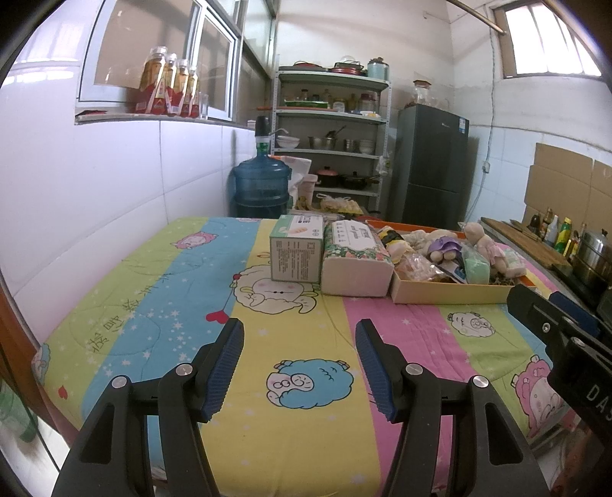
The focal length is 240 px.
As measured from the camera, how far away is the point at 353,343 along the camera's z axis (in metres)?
0.221

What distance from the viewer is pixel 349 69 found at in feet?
4.986

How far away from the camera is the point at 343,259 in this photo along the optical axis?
0.862ft

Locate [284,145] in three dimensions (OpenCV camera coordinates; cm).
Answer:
(-14.9, -100.1, 186.6)

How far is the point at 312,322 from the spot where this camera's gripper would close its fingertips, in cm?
12.1

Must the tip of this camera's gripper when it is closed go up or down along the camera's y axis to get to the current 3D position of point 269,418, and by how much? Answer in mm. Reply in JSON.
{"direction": "down", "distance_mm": 83}

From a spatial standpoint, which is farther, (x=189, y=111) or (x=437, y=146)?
(x=437, y=146)

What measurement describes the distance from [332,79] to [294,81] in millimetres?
369

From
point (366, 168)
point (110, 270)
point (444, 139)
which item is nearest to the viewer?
point (110, 270)

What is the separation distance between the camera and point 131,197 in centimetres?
37.1

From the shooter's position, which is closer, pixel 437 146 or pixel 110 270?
pixel 110 270

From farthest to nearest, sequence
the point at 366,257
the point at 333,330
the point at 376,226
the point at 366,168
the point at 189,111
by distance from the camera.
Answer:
the point at 366,168 → the point at 189,111 → the point at 376,226 → the point at 366,257 → the point at 333,330

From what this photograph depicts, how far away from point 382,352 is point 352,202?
1656mm

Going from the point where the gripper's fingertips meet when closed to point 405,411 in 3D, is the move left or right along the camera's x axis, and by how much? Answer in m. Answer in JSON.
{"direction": "right", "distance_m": 0.034}

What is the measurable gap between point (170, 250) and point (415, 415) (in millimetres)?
428

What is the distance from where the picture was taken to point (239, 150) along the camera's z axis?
1.058 m

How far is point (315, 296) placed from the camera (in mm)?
285

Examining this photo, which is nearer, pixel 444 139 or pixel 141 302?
pixel 141 302

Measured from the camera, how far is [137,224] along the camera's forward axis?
0.406m

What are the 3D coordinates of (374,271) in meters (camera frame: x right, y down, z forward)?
(0.085, 0.011, 0.267)

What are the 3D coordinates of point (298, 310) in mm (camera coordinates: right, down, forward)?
(-4, 55, 263)

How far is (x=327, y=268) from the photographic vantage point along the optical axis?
270 millimetres

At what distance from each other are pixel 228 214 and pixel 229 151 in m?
0.287

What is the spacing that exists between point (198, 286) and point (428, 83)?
2535 millimetres

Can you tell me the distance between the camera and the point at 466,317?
250 millimetres

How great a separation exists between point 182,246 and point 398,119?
2324mm

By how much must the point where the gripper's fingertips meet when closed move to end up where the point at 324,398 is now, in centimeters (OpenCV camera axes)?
(1.8, 7.5, 3.7)
